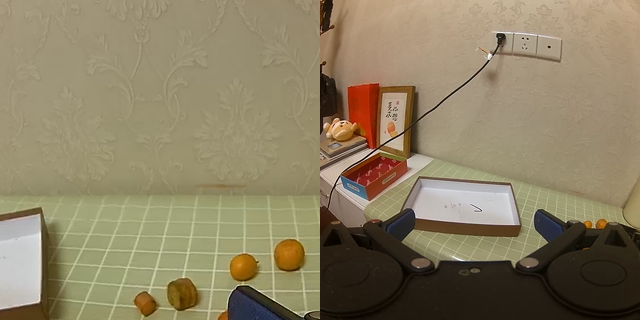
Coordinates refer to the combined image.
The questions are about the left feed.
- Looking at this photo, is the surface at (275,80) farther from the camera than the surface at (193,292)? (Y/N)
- Y
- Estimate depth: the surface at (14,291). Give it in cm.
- 49.8cm
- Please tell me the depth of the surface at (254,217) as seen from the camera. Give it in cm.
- 60.1cm
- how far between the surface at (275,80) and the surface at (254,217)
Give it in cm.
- 19.5cm
